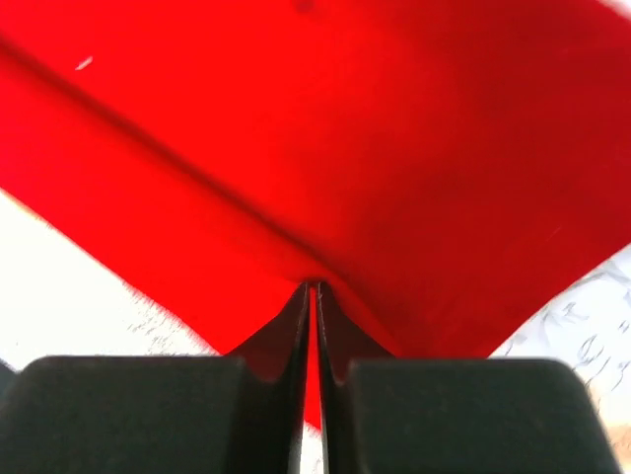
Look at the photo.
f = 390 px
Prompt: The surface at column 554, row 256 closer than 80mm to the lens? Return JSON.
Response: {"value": false}

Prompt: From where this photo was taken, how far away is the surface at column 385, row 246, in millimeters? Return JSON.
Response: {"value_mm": 147}

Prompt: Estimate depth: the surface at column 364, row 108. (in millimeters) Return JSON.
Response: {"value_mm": 126}

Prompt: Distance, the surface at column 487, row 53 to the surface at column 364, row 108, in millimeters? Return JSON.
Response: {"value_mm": 38}

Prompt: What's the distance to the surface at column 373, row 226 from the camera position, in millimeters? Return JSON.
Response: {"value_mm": 145}

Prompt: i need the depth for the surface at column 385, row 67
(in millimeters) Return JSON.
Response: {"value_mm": 117}

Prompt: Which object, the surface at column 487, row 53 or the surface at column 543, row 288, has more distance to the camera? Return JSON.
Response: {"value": "surface at column 543, row 288"}

